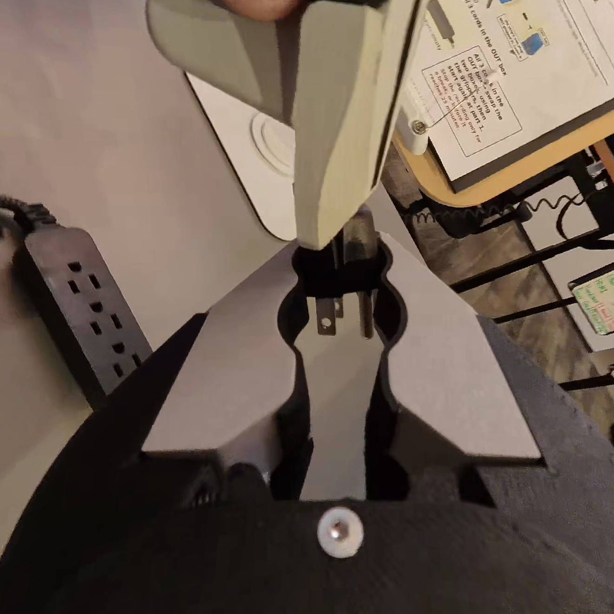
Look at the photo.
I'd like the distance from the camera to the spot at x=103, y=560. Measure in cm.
5.2 cm
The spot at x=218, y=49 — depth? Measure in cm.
8.0 cm
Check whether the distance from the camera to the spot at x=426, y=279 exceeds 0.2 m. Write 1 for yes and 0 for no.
0
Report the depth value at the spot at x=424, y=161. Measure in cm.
29.9 cm
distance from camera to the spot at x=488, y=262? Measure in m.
3.183 m
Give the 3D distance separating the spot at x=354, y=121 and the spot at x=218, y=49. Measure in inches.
1.4 in
